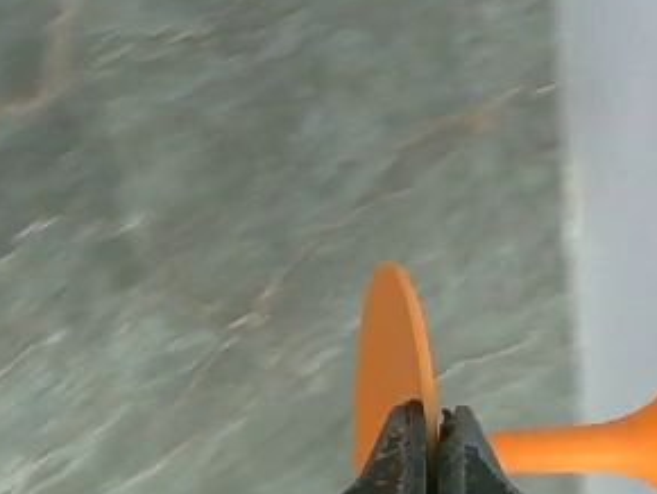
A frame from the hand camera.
Depth-wise, of the surface at x=150, y=245 and the surface at x=594, y=155, the nearer is the surface at x=150, y=245.
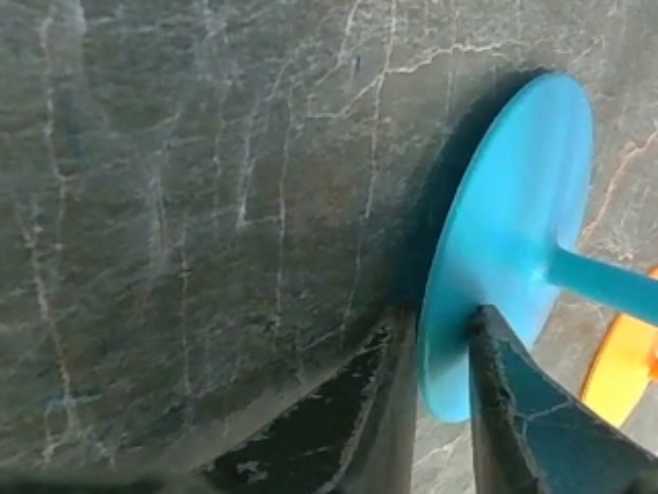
Depth-wise, of the surface at x=48, y=295 and the surface at x=449, y=54, the nearer is the surface at x=48, y=295.
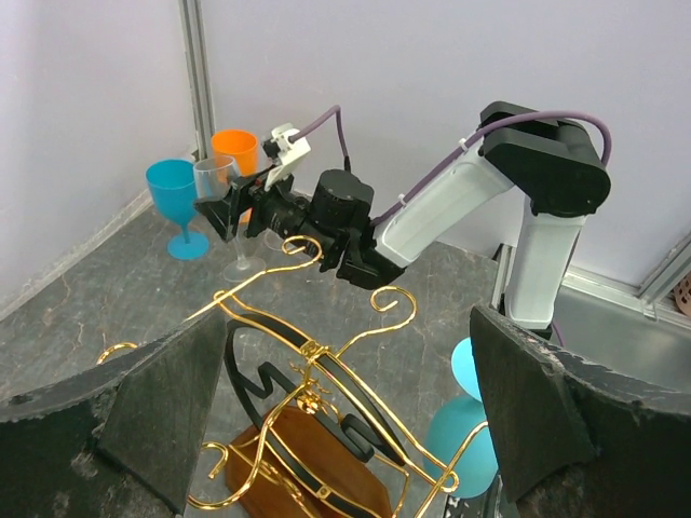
Depth-wise, of the surface at x=363, y=62 and the surface at x=105, y=16, the nearer is the surface at x=105, y=16.
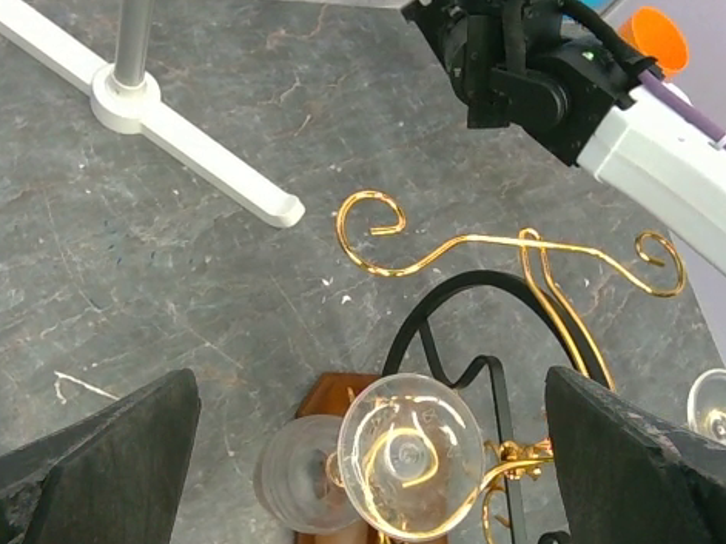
Depth-wise, of the surface at x=14, y=79 and the surface at x=270, y=122, the nearer is the surface at x=14, y=79.
